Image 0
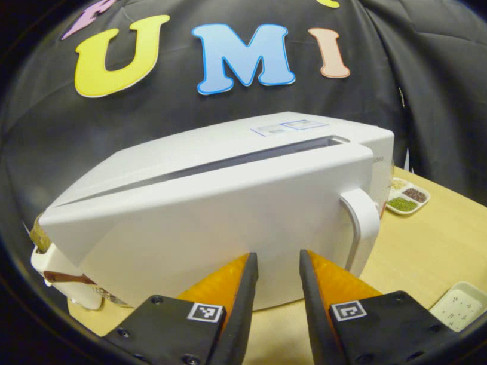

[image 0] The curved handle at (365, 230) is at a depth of 12 cm.
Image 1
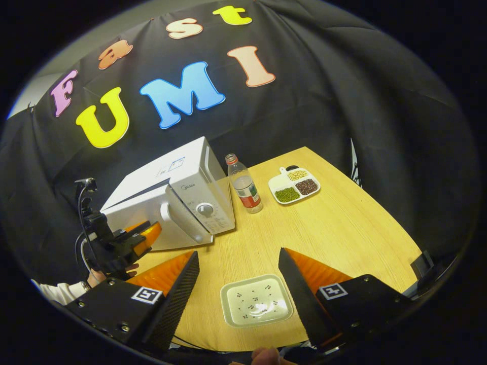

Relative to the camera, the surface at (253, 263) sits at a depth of 36 cm.
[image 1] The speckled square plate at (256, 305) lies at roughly 26 cm from the camera.
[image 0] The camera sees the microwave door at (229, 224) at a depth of 13 cm.
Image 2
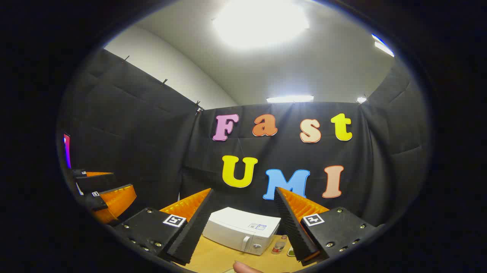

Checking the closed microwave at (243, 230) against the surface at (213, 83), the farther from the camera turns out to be the surface at (213, 83).
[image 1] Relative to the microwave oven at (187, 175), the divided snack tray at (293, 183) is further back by 20 cm.
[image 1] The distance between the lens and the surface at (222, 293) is 29 cm.
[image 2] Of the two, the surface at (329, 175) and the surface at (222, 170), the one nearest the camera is the surface at (329, 175).
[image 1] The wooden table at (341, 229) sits 35 cm from the camera.
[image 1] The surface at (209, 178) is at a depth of 40 cm.
